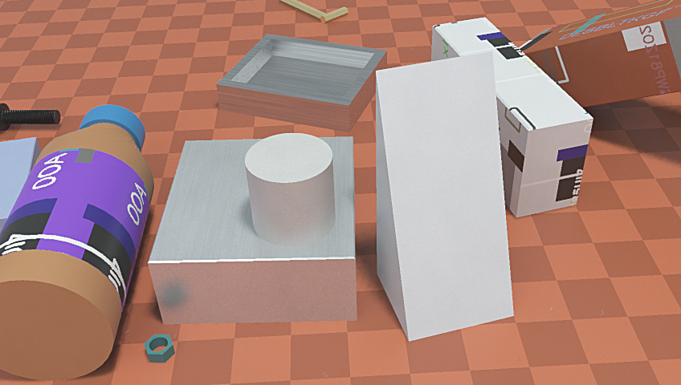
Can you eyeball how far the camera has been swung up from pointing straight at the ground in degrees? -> About 53°.
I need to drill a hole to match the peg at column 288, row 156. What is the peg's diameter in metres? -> About 0.032 m.
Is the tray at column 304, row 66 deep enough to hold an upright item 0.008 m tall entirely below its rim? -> Yes.
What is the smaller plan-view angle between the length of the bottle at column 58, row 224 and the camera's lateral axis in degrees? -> About 88°.
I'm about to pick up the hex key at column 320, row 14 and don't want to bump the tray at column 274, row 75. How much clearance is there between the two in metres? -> About 0.056 m.
